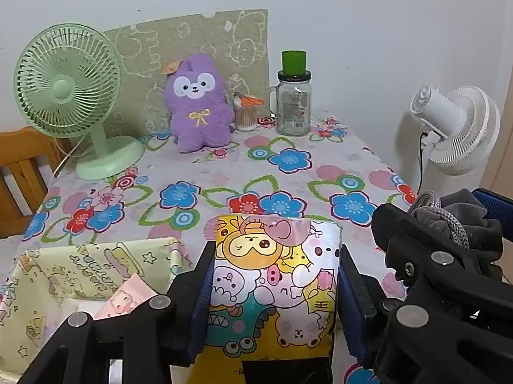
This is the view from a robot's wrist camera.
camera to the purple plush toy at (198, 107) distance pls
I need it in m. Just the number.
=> 0.576
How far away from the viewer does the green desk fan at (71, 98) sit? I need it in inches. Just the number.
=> 15.3
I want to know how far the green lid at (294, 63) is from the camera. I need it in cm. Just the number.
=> 57.0
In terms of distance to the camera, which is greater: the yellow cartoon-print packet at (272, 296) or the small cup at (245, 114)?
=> small cup
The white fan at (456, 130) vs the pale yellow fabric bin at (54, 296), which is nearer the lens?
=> pale yellow fabric bin
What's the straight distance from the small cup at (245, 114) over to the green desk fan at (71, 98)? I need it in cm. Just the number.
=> 38.9
